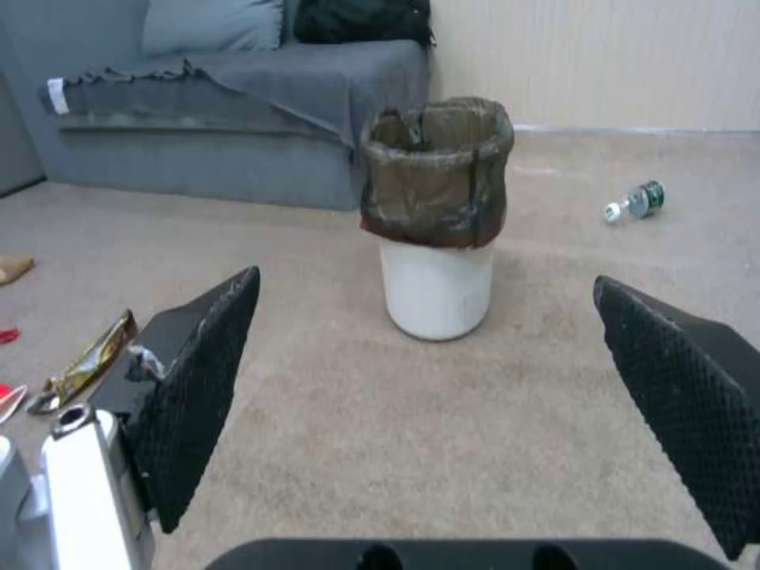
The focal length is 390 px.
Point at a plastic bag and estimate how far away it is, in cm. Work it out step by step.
Pixel: (436, 157)
Endpoints: (368, 172), (505, 173)
Apparent size = sqrt((505 - 368)^2 + (173 - 172)^2) = 137 px
Physical size ≈ 20.6 cm
Depth = focal length * physical size / apparent size = 390 * 20.6 / 137 = 58.6 cm
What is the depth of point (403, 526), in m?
0.455
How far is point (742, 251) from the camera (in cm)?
80.7
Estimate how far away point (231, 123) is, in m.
1.136
